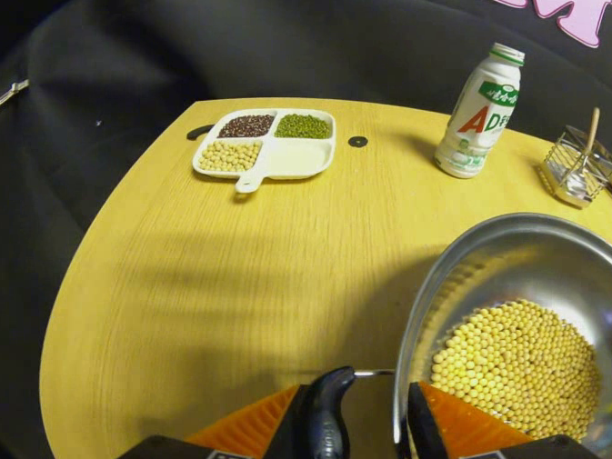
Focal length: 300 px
For the point at x=369, y=428 versus the point at x=282, y=335, the deeper object is the point at x=282, y=335.
The estimated distance from the point at x=545, y=324 to the steel pot at x=550, y=260 is 6.4 cm.
Straight-line distance, the point at x=369, y=428 to the point at x=219, y=373: 10.6 cm.
Comparing the steel pot at x=550, y=260 with the point at x=225, y=181, the nearer to the camera is the steel pot at x=550, y=260.
From the lens, the point at x=202, y=63 is about 40.9 cm away.
The point at x=126, y=135 lies at roughly 49.3 cm from the camera.
Between the point at x=126, y=135 and the point at x=202, y=63, the distance is 22.8 cm.
